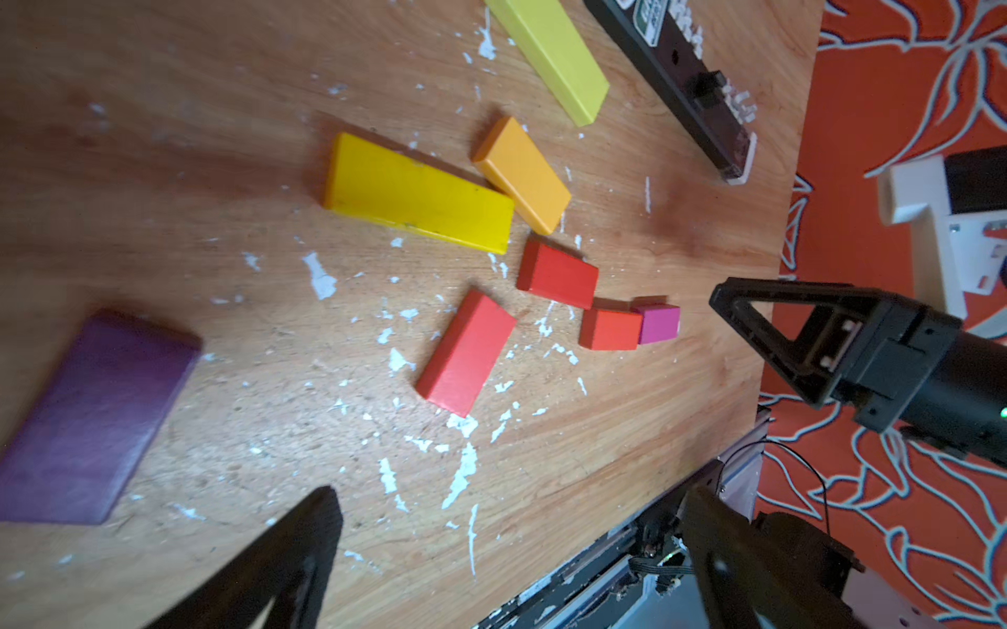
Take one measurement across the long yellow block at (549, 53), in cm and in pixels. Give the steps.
Real span: about 3.2 cm
Edges: (532, 66), (577, 33)
Span in the image = sqrt((577 - 532)^2 + (66 - 33)^2) = 56 px
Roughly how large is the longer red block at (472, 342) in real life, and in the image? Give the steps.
Real span: about 6.0 cm
Edges: (439, 405), (495, 302)
Span in the image = sqrt((495 - 439)^2 + (405 - 302)^2) = 117 px
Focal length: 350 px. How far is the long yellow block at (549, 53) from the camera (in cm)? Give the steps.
Depth = focal length * real span / span in the image = 350 * 3.2 / 56 = 20.0 cm
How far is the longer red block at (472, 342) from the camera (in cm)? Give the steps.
Depth = focal length * real span / span in the image = 350 * 6.0 / 117 = 17.9 cm
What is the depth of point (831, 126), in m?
0.540
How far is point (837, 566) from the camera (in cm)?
35.5
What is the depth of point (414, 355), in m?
0.187
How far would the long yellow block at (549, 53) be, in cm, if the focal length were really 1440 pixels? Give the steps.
Depth = focal length * real span / span in the image = 1440 * 3.2 / 56 = 82.3 cm
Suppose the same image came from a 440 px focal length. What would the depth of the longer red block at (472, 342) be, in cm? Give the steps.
Depth = focal length * real span / span in the image = 440 * 6.0 / 117 = 22.6 cm
